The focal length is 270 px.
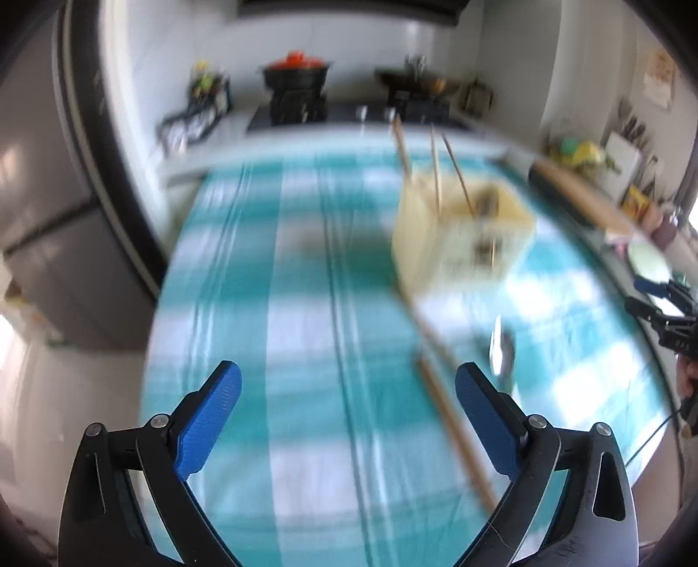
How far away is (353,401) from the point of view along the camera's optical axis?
0.853 feet

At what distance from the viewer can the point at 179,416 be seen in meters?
0.068

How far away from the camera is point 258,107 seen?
84.4 cm

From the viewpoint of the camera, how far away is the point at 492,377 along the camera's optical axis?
277 mm

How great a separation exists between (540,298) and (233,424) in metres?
0.463

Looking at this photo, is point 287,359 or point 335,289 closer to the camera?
point 287,359

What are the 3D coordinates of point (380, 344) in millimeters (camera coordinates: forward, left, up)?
(304, -38, -64)

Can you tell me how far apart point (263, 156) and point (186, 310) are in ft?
1.467

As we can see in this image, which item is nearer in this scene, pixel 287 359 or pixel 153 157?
pixel 287 359

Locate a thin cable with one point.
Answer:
[649,439]

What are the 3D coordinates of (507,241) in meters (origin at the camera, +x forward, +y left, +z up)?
(0.266, -0.183, 0.054)

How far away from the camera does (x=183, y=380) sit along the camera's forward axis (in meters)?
0.258

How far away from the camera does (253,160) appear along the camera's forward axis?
589 millimetres

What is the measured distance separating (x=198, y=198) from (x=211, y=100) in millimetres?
552

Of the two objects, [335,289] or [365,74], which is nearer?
[335,289]

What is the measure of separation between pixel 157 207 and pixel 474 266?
72.6 centimetres

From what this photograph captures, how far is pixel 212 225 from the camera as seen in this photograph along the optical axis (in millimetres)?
440

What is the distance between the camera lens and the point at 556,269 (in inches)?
15.77
